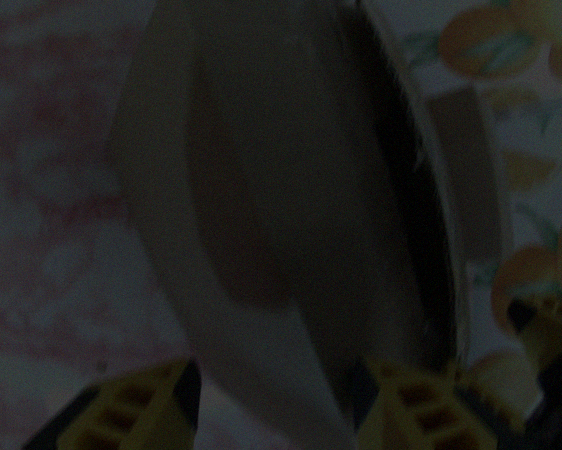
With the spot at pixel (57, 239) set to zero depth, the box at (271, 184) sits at -8.5 cm.
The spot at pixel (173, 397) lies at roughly 6.6 cm from the camera.
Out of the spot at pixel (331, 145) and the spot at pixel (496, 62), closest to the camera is the spot at pixel (331, 145).
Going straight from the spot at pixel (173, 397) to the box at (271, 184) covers 6.4 cm.
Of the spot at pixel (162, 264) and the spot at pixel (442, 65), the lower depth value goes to the spot at pixel (162, 264).
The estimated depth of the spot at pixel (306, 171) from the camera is 8.7 cm.
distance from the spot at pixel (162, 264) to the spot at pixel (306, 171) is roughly 12.6 cm
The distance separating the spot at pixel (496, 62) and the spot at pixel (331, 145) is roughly 66.8 cm.
